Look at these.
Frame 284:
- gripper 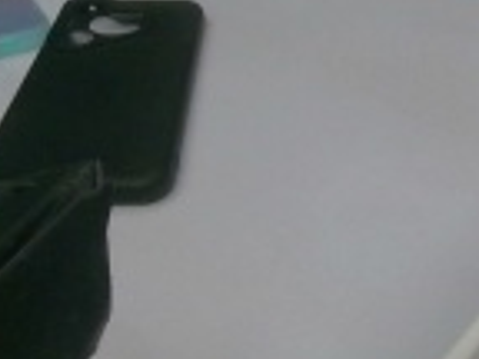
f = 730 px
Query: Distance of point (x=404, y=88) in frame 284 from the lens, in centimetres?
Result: approx. 34.4 cm
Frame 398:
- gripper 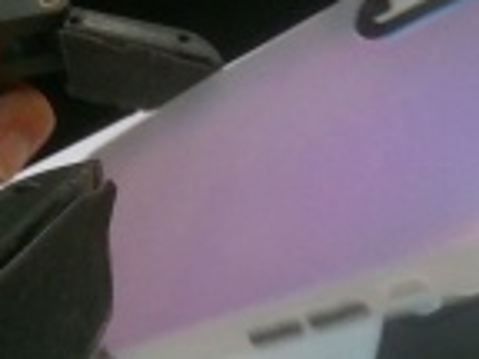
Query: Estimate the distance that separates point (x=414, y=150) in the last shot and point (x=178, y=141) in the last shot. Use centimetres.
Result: approx. 7.8 cm
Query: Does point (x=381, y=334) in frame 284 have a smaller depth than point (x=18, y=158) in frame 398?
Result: no
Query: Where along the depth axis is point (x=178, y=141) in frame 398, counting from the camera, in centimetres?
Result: approx. 17.0 cm
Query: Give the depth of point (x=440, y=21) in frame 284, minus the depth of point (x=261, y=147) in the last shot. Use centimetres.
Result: 26.0 cm
